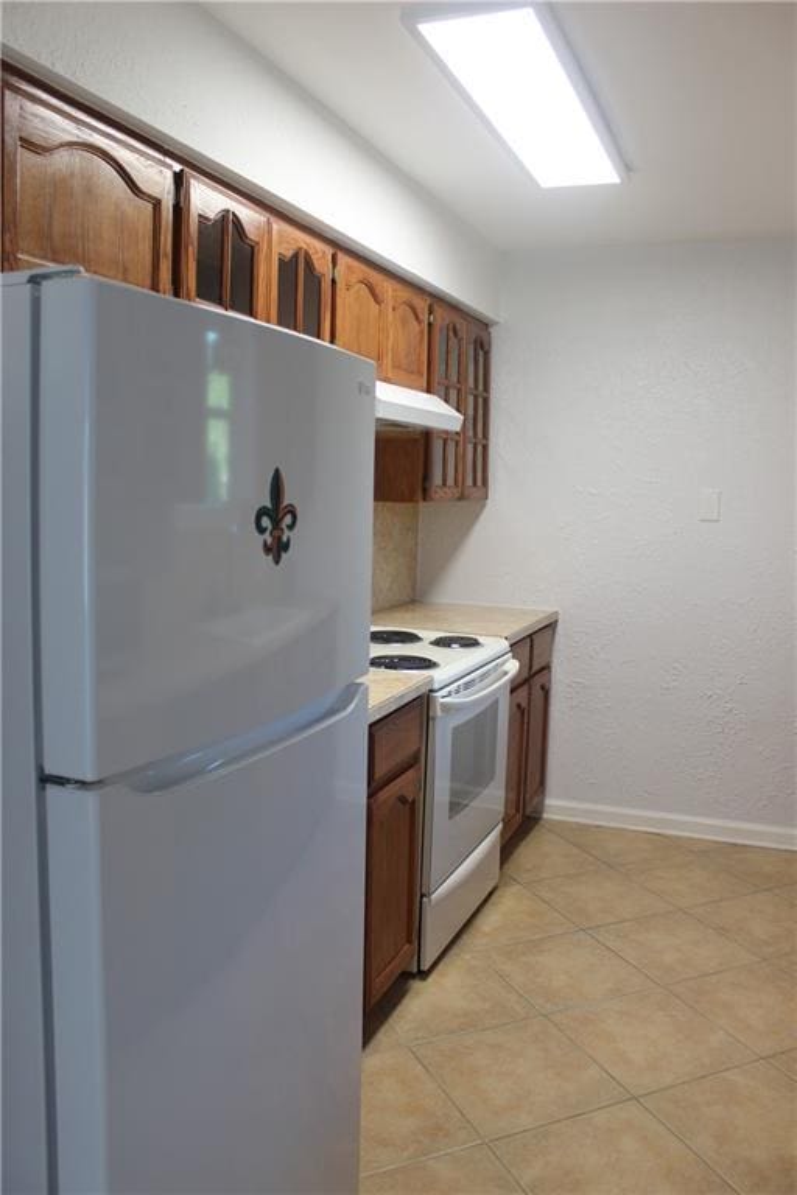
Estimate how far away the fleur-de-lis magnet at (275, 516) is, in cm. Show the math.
Endpoints: (278, 467), (275, 565)
Actual size: about 13.8 cm
Size in pixels = sqrt((278 - 275)^2 + (565 - 467)^2) = 98 px
Focal length: about 990 px
Depth = focal length * actual size / size in pixels = 990 * 13.8 / 98 = 139.4 cm
